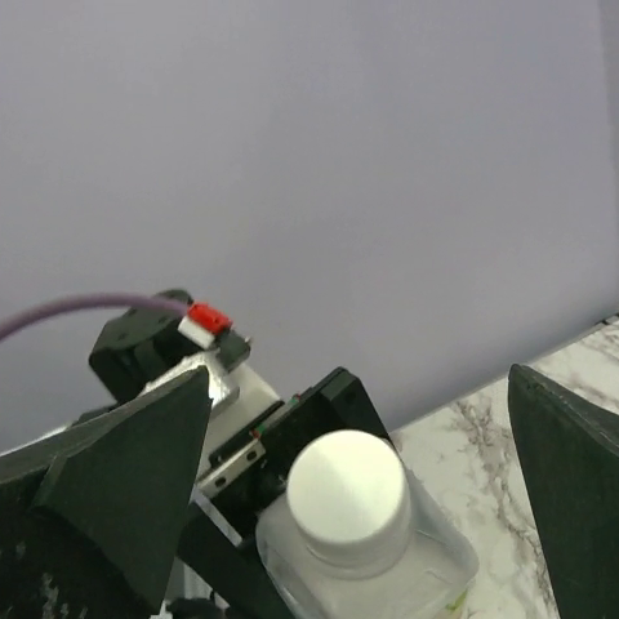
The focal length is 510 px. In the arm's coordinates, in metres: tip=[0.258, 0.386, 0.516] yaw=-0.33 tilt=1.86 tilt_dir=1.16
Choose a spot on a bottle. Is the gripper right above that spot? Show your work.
Bottle: at (356, 544)
Spot straight below the gripper: (382, 444)
Error right in the picture ≈ -0.012 m
Error up in the picture ≈ -0.025 m
Picture right, in the arm's axes = (cos(yaw), sin(yaw)) = (cos(-0.33), sin(-0.33)) = (0.946, -0.324)
Picture up, in the arm's axes = (-sin(yaw), cos(yaw)) = (0.324, 0.946)
Move = error right × picture right + error up × picture up = -0.012 × (0.946, -0.324) + (-0.025) × (0.324, 0.946) = (-0.019, -0.020) m
Target = tip + move = (0.258, 0.386) + (-0.019, -0.020) = (0.239, 0.366) m
Distance to move = √((-0.019)² + (-0.020)²) = 0.028 m
Lined up (within 0.02 m)? 0.028 ≥ 0.02, so no
